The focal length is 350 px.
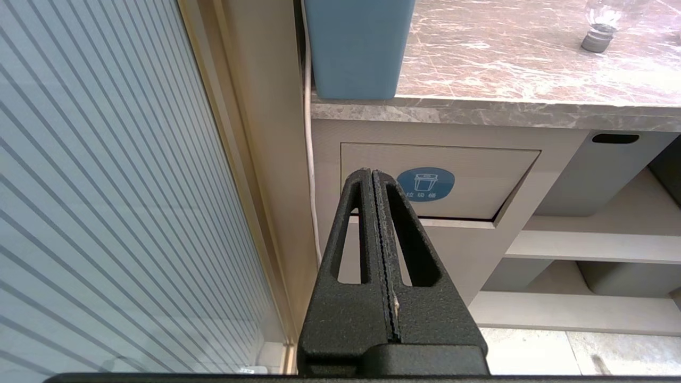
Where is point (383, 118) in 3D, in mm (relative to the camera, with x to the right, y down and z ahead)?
(53, -96, 430)

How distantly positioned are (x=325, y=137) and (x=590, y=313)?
1030 mm

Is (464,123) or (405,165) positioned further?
(405,165)

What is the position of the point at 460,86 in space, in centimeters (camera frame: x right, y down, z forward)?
(13.3, -12.2, 38.5)

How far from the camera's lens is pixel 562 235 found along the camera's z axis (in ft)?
2.403

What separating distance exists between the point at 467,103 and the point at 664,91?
8.34 inches

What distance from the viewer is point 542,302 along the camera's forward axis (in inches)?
41.11

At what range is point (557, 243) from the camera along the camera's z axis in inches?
28.45

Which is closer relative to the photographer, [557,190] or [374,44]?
[374,44]

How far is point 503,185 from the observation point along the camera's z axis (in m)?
0.565

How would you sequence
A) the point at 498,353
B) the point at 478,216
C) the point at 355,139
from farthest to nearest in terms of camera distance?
the point at 498,353 → the point at 478,216 → the point at 355,139

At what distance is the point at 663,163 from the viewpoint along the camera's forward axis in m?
0.844

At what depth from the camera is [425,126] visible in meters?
0.476

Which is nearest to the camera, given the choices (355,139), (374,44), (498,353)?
(374,44)

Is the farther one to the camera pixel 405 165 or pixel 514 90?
pixel 405 165

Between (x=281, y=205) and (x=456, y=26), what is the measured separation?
347mm

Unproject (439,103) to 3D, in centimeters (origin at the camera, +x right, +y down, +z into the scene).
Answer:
(11.3, -10.6, 39.9)

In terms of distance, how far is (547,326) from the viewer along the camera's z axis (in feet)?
3.303

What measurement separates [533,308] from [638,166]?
564 mm

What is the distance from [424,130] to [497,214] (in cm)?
25.8

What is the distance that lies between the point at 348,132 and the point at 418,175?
0.487ft

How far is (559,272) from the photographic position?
3.626 feet

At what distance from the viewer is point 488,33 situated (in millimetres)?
447
